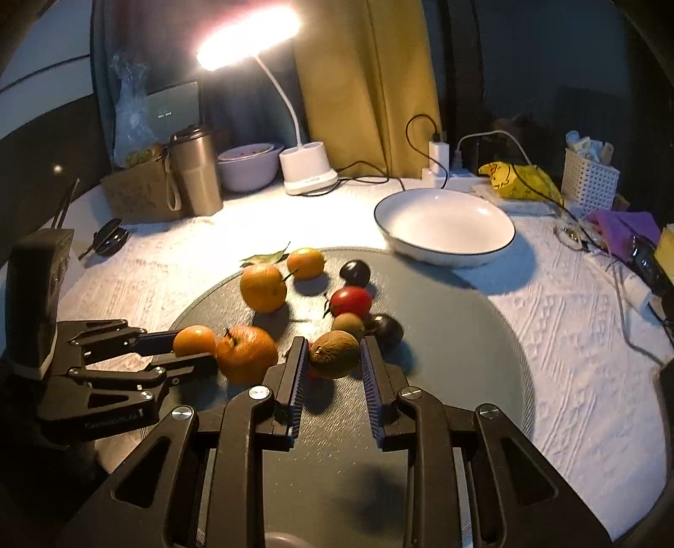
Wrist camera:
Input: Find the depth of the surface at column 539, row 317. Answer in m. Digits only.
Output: 0.182
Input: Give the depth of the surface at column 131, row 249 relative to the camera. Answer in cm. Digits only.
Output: 36.8
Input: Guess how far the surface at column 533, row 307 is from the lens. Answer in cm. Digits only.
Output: 19.3
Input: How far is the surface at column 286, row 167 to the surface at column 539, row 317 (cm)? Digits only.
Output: 47.6
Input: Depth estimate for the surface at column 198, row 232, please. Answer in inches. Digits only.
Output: 15.0
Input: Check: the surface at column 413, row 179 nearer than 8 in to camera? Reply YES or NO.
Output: NO
